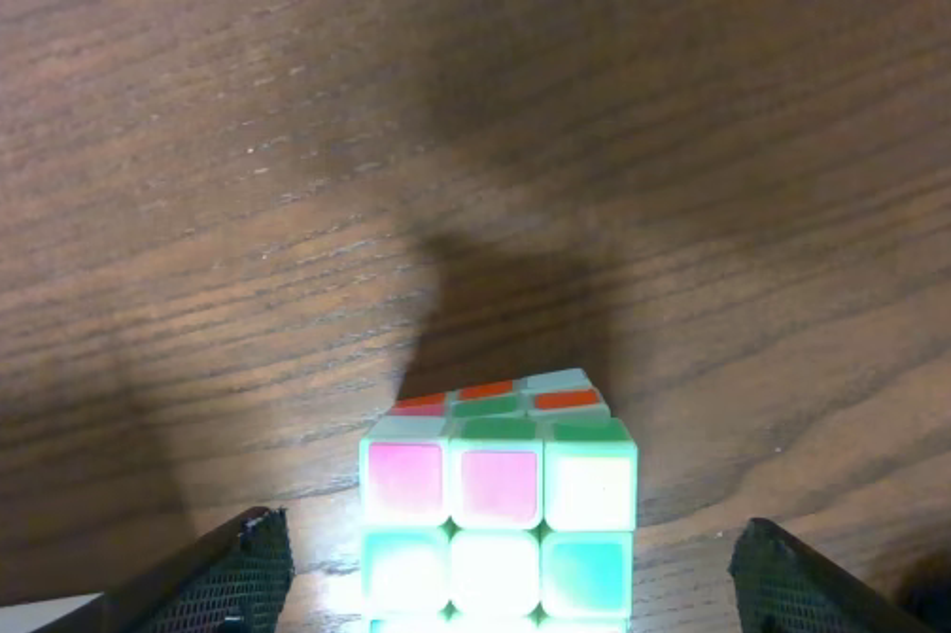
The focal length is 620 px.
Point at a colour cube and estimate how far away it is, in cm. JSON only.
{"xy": [498, 460], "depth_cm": 12.2}
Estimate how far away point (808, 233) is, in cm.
16.7
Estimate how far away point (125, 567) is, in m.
0.190
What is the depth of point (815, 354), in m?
0.172
